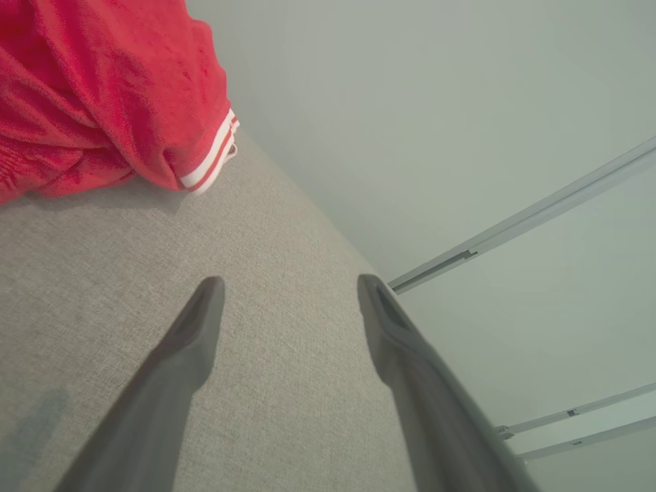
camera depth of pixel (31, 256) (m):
0.139
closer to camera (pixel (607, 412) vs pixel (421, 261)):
pixel (421, 261)
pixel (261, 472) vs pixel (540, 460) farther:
pixel (540, 460)
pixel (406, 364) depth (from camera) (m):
0.076
